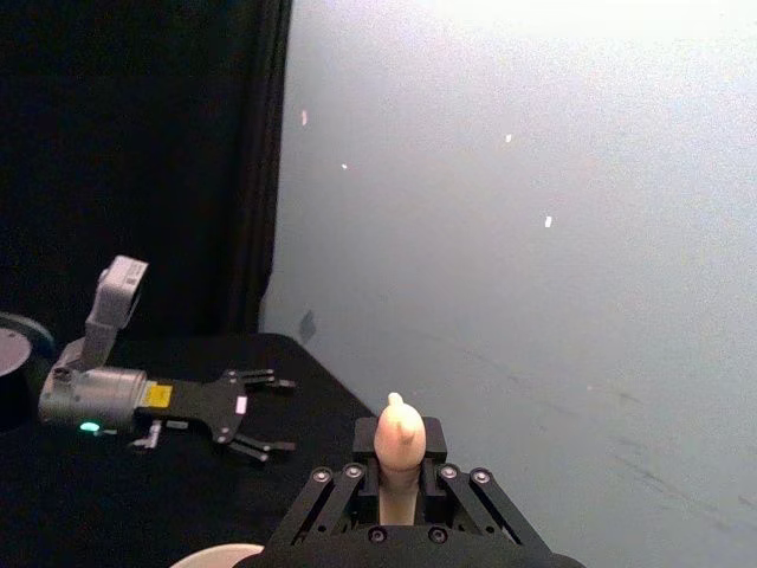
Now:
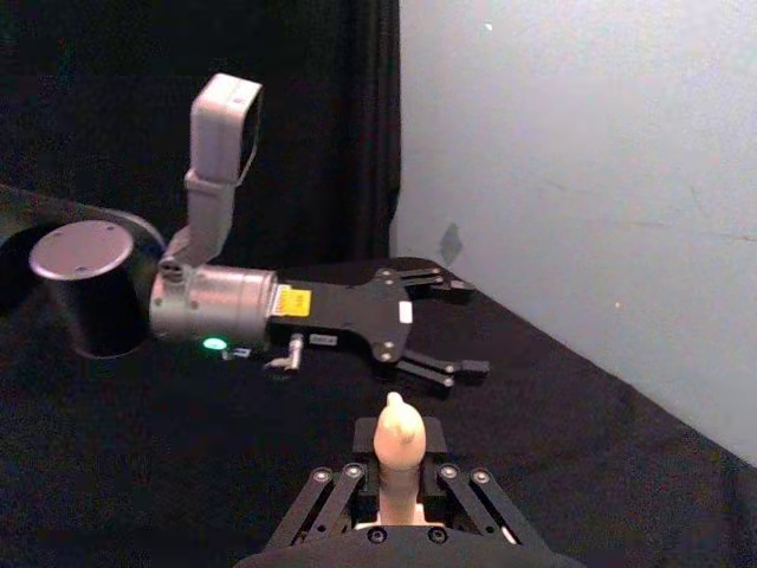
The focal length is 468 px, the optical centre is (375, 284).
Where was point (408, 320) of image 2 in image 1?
[242, 411]
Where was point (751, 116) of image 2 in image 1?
[483, 280]
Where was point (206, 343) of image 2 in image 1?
[82, 426]
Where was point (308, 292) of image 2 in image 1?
[169, 388]
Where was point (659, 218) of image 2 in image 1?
[439, 334]
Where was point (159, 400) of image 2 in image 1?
[24, 468]
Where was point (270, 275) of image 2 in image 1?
[141, 374]
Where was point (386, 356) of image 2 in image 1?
[221, 439]
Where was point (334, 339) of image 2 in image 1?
[185, 424]
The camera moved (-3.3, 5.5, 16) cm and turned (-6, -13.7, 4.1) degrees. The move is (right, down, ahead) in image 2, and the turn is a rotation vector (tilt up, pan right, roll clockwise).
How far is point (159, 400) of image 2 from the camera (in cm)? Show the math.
Same point in image 1: (24, 468)
Lens distortion: small
With the camera's turn undone = (24, 468) rotated by (6, 13.7, -4.1) degrees = (192, 411)
Parallax in x = 192 - 159 = 33 px
Pixels from centre = 192 - 375 = -183 px
Depth = (focal length × move right - pixels from centre × move ahead) / parallax = (468 × (-3.3) - (-183) × 16) / 33 = (-1544.4 - (-2928)) / 33 = 1383.6 / 33 = 41.9 cm
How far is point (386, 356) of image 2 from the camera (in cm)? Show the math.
Same point in image 1: (221, 439)
Lens distortion: small
With the camera's turn undone = (221, 439) rotated by (6, 13.7, -4.1) degrees = (349, 386)
Parallax in x = 349 - 386 = -37 px
Pixels from centre = 349 - 375 = -26 px
Depth = (focal length × move right - pixels from centre × move ahead) / parallax = (468 × (-3.3) - (-26) × 16) / (-37) = (-1544.4 - (-416)) / (-37) = -1128.4 / (-37) = 30.5 cm
